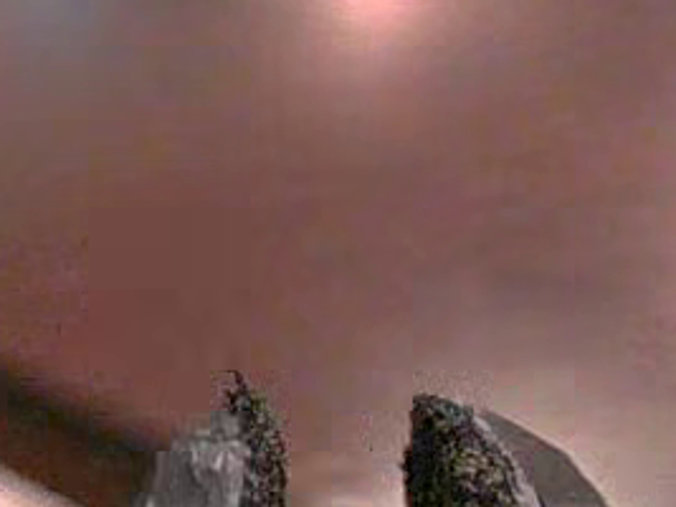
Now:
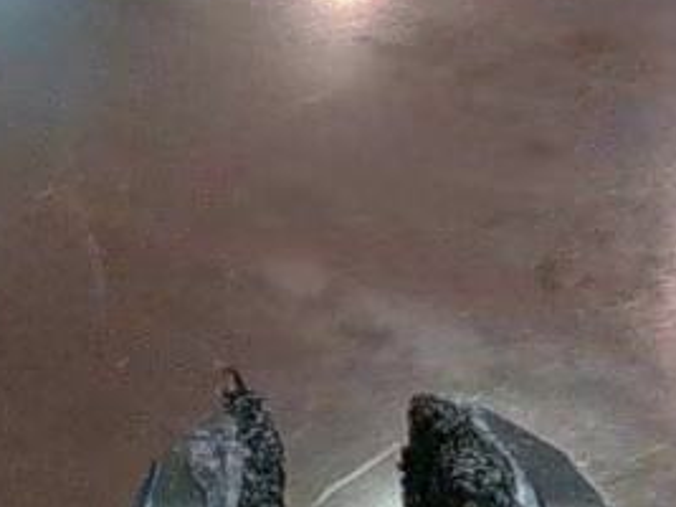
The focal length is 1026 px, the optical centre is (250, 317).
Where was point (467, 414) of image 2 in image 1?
on the gripper
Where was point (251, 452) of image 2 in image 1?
on the gripper
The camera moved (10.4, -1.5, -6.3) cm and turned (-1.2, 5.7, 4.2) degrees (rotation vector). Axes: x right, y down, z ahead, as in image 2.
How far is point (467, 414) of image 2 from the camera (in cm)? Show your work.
Same point in image 1: it moves with the camera, so can't triangulate
Depth ~ 10.2 cm
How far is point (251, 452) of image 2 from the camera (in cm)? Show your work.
Same point in image 1: it moves with the camera, so can't triangulate
Depth ~ 9.3 cm
